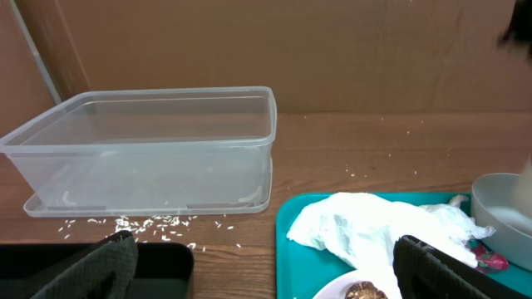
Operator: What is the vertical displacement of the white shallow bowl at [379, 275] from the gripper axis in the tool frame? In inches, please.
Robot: down by 5 inches
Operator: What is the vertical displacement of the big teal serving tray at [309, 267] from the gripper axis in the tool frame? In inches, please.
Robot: down by 6 inches
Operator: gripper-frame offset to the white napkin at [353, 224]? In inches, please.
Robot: right by 3 inches, down by 4 inches, forward by 5 inches
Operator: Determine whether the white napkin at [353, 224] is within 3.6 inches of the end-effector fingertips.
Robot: nope
